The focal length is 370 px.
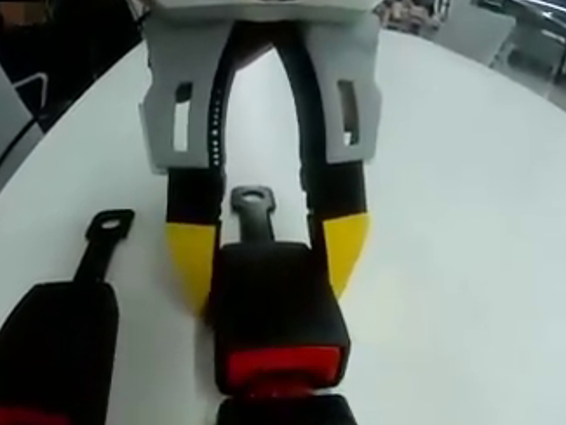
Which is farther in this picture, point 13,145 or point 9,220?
point 13,145

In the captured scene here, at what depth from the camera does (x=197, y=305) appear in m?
0.158

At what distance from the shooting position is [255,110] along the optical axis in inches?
14.68

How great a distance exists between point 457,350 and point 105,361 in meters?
0.162

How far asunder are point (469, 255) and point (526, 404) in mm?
106

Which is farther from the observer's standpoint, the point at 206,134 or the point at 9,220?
the point at 9,220

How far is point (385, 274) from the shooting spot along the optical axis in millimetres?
198

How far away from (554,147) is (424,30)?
409.8 cm

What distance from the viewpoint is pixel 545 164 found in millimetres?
370

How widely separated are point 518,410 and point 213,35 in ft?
0.687

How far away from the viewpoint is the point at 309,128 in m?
0.149

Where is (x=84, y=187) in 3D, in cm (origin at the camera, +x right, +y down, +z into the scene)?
(-14.6, -2.5, 24.7)

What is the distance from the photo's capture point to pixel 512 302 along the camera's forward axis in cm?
19.0

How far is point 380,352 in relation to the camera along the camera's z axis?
6.21 inches

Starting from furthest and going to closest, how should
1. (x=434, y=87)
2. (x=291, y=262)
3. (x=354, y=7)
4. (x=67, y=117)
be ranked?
1. (x=434, y=87)
2. (x=67, y=117)
3. (x=291, y=262)
4. (x=354, y=7)

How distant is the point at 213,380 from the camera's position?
0.463 ft

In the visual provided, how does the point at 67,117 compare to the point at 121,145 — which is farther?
the point at 67,117

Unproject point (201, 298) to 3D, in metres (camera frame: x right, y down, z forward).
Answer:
(-0.036, 0.037, 0.156)

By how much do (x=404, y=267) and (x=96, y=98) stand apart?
1.341 feet

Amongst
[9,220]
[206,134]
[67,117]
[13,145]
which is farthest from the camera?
[67,117]

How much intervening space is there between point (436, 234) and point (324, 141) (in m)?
0.128

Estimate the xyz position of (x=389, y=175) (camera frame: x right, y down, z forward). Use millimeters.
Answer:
(83, -32, 285)

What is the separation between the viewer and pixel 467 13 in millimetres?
1233
